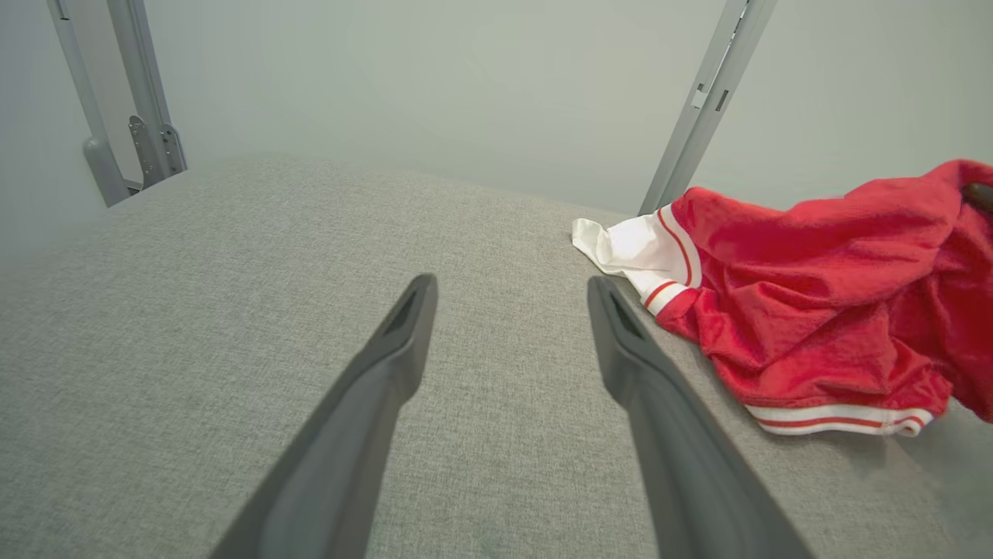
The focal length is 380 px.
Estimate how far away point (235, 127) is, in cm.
73.6
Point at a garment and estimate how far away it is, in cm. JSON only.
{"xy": [828, 293], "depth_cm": 20.8}
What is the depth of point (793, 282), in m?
0.227
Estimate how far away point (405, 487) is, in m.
0.169
